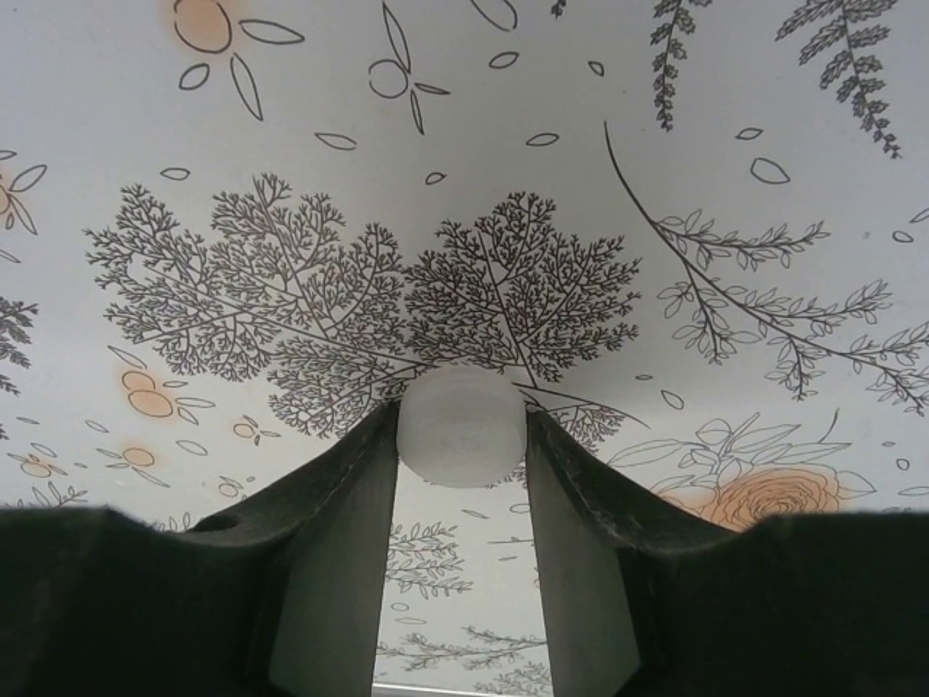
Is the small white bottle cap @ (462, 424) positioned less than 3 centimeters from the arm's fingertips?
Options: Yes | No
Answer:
Yes
